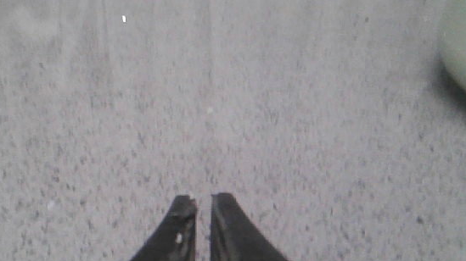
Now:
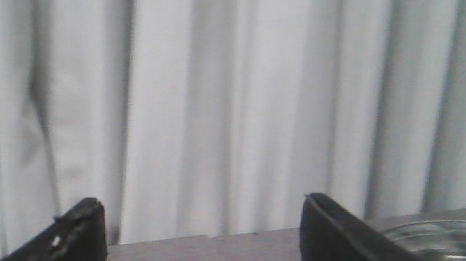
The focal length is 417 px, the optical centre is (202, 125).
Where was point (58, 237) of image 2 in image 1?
on the gripper
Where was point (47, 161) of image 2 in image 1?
out of view
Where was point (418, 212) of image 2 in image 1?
out of view
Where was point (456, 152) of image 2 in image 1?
out of view
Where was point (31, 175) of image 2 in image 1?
out of view
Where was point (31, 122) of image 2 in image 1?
out of view
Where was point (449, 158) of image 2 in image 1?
out of view
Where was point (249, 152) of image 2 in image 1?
out of view
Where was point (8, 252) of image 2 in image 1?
out of view
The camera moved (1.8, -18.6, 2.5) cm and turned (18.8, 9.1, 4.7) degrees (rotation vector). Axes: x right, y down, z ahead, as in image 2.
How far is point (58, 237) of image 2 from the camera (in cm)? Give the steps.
Match in image 1: it moves with the camera, so can't triangulate
Estimated depth ≈ 8.6 cm
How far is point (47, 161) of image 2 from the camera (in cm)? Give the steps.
Match in image 1: out of view, so can't triangulate
Estimated depth ≈ 57.5 cm
